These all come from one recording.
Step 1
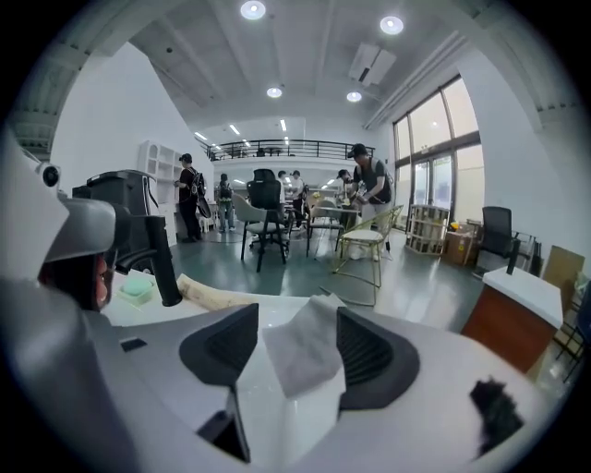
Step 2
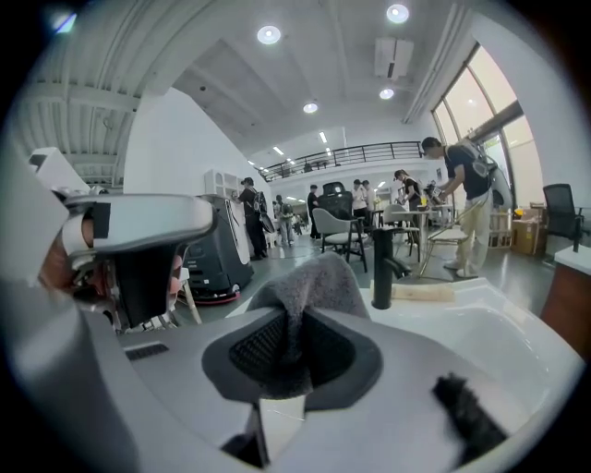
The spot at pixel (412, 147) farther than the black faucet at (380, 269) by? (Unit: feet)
Roughly 12.9 feet.
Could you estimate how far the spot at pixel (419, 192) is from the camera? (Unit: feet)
Roughly 6.7 feet.
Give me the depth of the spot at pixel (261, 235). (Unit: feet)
Roughly 9.2 feet.
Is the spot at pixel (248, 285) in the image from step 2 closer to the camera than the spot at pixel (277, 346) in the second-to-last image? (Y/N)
N.
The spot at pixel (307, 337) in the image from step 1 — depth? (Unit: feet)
Roughly 0.5 feet.
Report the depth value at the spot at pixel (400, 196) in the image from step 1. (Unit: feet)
Roughly 14.0 feet.
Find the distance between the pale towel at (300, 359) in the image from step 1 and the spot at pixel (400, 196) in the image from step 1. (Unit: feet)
Roughly 18.9 feet.
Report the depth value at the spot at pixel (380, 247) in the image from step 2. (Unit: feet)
Roughly 0.8 feet.
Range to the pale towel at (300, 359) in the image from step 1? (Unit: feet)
Roughly 0.5 feet.
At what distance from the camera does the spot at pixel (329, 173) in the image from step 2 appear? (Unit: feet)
Roughly 17.6 feet.
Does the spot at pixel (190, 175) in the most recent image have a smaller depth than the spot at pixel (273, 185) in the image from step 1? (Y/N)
N.
